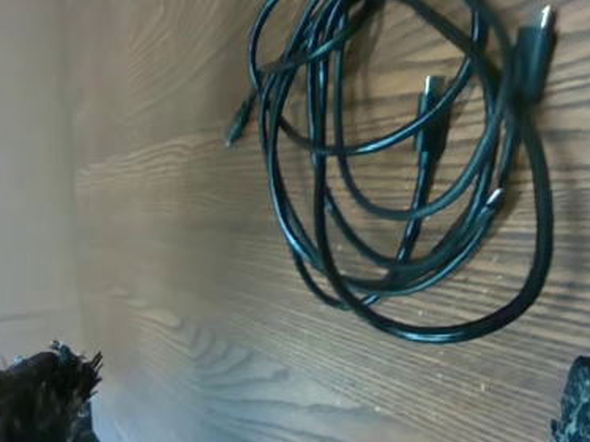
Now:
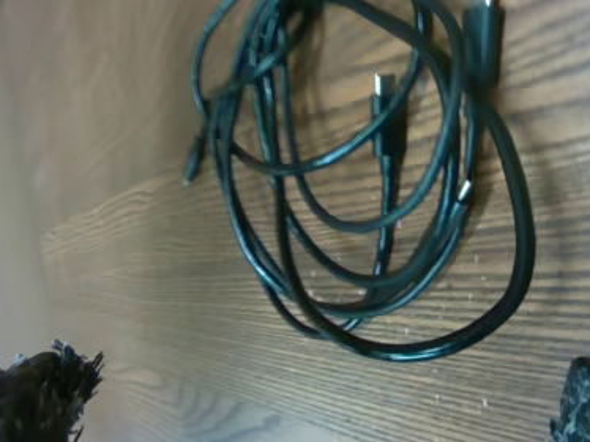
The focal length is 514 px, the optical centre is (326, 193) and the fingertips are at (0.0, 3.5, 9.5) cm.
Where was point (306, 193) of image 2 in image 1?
[346, 175]
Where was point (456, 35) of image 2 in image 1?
[508, 50]
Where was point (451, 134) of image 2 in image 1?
[490, 144]
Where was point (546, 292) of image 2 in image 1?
[555, 298]
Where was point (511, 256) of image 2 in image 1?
[528, 261]
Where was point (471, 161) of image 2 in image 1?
[504, 170]
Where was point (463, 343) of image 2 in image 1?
[473, 333]
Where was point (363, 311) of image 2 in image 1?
[383, 290]
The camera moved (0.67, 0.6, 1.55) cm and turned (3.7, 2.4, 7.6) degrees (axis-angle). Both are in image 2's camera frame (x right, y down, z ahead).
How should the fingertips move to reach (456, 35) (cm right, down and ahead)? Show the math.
Same point in image 1: (508, 50)
Lens distortion: small
Without the rotation = (508, 50) rotated by (-3.7, -2.4, -7.6) degrees = (464, 66)
Shift in y = 66 - 35 = 31 px
Pixels from centre = 66 - 193 = -127 px
Depth = (focal length * move down - pixels from centre * move ahead) / shift = (514 * 0.6 - (-127) * 1.55) / 31 = (308.4 - (-196.85)) / 31 = 505.25 / 31 = 16.3 cm
Right of the camera = (x - centre x) * depth / focal length = (456 - 326) * 16.3 / 514 = 4.1 cm
Down from the camera = (y - centre y) * depth / focal length = (35 - 193) * 16.3 / 514 = -5.0 cm
From the fingertips = (right, down, depth) - fingertips = (4.1, -5.0, 16.3) - (0.0, 3.5, 9.5) = (4.1, -8.5, 6.8) cm
Between the fingers? no
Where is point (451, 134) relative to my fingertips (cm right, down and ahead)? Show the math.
Same point in image 1: (490, 144)
Lens distortion: small
Without the rotation = (490, 144) rotated by (-3.7, -2.4, -7.6) degrees = (460, 158)
Shift in y = 158 - 134 = 24 px
Pixels from centre = 158 - 193 = -35 px
Depth = (focal length * move down - pixels from centre * move ahead) / shift = (514 * 0.6 - (-35) * 1.55) / 24 = (308.4 - (-54.25)) / 24 = 362.65 / 24 = 15.1 cm
Right of the camera = (x - centre x) * depth / focal length = (451 - 326) * 15.1 / 514 = 3.7 cm
Down from the camera = (y - centre y) * depth / focal length = (134 - 193) * 15.1 / 514 = -1.7 cm
From the fingertips = (right, down, depth) - fingertips = (3.7, -1.7, 15.1) - (0.0, 3.5, 9.5) = (3.7, -5.2, 5.6) cm
Between the fingers? no
